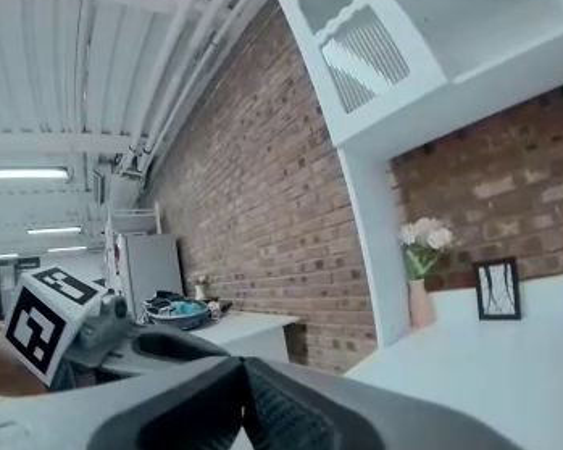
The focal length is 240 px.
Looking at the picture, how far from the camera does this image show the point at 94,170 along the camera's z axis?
3.54 m

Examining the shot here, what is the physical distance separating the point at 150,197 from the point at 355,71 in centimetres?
442.5

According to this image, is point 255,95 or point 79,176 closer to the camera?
point 255,95

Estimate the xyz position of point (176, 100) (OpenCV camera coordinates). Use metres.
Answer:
(-1.065, -1.322, 2.231)

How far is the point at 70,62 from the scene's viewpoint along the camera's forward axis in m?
1.66

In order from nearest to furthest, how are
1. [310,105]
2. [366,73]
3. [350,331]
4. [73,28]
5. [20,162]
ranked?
[366,73]
[350,331]
[310,105]
[73,28]
[20,162]

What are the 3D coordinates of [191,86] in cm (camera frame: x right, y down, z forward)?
(-81.8, -132.6, 200.8)

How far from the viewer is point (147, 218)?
3.50 m

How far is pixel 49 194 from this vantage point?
3681 millimetres

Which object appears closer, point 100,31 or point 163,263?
point 100,31

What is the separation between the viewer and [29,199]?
3529 millimetres

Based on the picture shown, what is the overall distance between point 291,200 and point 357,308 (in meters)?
0.66

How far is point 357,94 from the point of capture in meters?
0.59

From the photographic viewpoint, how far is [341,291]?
111.2 centimetres

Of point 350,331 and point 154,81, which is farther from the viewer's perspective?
point 154,81

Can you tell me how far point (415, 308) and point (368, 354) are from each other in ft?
1.42

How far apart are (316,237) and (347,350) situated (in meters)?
0.57

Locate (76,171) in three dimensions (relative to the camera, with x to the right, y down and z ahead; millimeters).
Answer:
(-3774, -1032, 3510)

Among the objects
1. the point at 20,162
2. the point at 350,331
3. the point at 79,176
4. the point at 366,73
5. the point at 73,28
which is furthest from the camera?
the point at 79,176

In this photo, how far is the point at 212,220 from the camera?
213.3cm

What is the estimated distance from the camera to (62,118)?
7.707 ft

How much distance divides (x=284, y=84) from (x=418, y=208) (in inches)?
40.29

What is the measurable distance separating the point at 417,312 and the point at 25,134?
4.67 m
